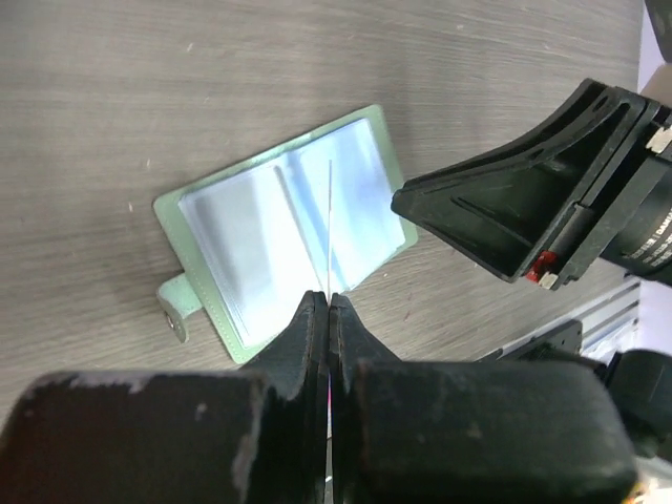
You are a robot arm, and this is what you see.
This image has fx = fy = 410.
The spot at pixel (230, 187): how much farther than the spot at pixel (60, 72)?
0.046 m
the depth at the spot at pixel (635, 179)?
0.175 m
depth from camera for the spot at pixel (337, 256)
0.269 m
